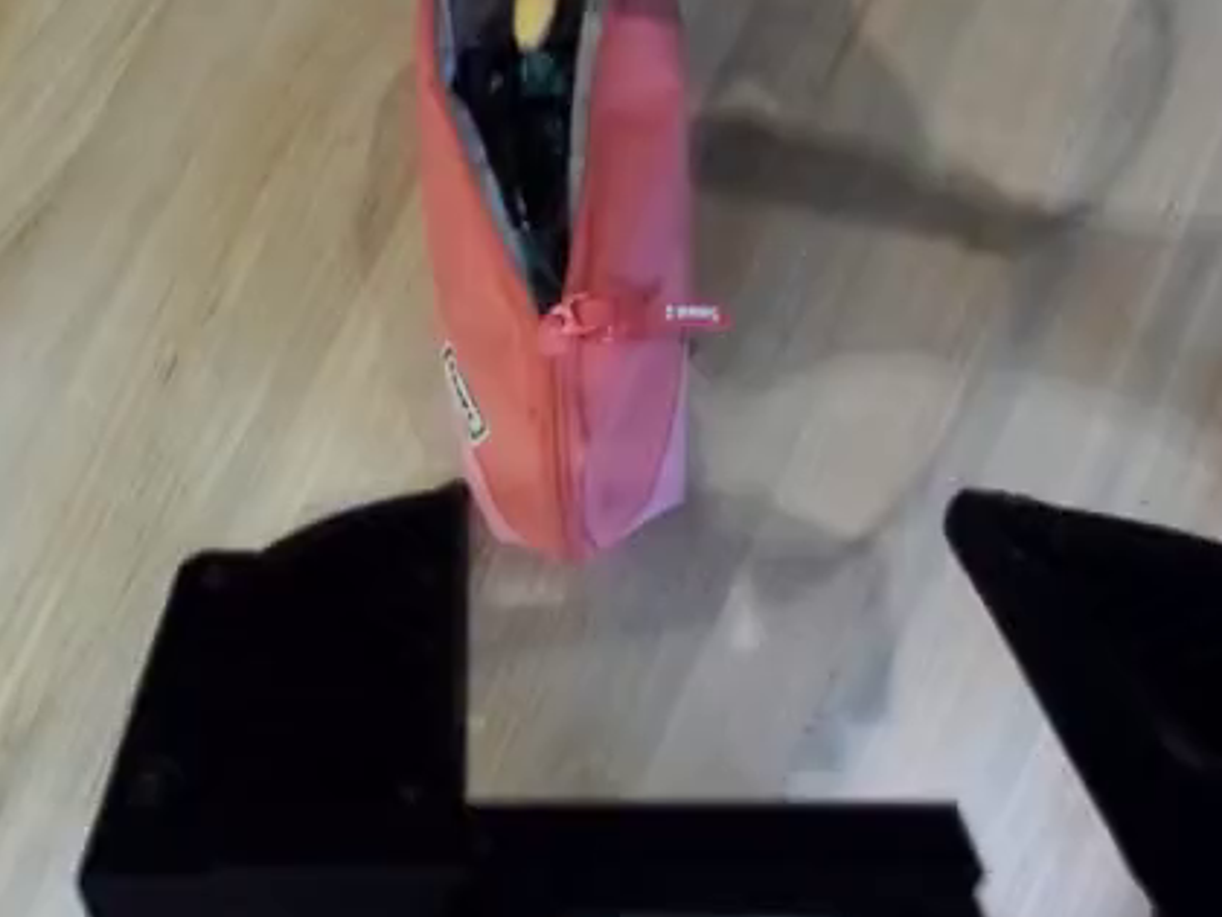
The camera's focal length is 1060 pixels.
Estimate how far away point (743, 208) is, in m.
0.43
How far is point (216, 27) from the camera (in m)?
0.45
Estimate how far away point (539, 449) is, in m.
0.33
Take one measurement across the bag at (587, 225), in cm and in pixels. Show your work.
Physical size: about 9.1 cm
Endpoints: (430, 247), (687, 212)
Size in pixels = sqrt((687 - 430)^2 + (247 - 212)^2) = 259 px
